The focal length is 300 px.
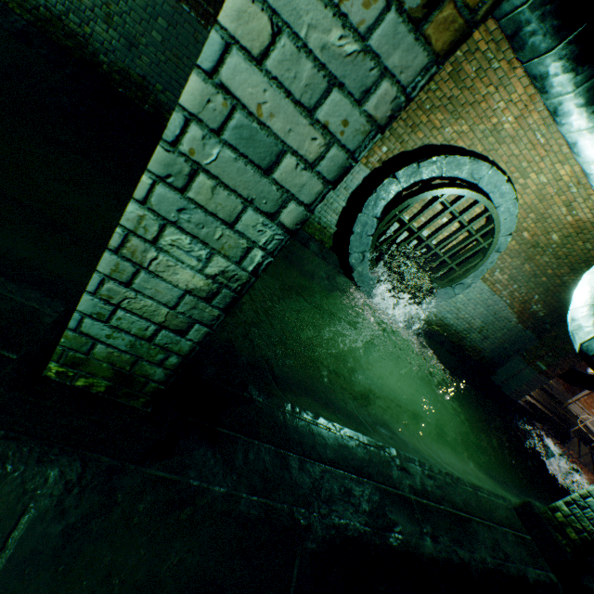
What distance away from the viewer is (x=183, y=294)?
39.6 inches

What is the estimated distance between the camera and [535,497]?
17.4ft

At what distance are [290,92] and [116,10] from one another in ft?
18.1

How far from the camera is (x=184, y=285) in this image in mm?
986

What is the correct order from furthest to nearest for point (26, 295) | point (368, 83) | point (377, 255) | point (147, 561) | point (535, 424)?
1. point (535, 424)
2. point (377, 255)
3. point (26, 295)
4. point (147, 561)
5. point (368, 83)

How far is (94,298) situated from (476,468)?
219 inches

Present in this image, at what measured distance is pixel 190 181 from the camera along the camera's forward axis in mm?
813

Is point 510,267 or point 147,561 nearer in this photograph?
point 147,561

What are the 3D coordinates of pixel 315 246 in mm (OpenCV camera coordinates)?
(382, -1068, 6270)

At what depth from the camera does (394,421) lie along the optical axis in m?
3.94

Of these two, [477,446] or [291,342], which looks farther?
[477,446]

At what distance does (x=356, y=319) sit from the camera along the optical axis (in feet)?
20.0

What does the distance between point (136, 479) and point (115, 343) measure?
659 mm

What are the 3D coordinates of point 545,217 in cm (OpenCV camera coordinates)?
(503, -161, 602)

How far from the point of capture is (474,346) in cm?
857

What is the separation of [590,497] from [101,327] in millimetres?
4927

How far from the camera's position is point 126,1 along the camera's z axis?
4.11 metres

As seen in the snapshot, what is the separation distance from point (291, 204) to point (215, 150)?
0.25m

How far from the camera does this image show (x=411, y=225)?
235 inches

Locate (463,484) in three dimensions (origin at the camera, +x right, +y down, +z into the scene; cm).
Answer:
(182, 205, 325)

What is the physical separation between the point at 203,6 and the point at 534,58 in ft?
13.9

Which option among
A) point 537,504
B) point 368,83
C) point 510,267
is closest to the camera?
point 368,83

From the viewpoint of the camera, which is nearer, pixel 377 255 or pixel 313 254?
pixel 313 254
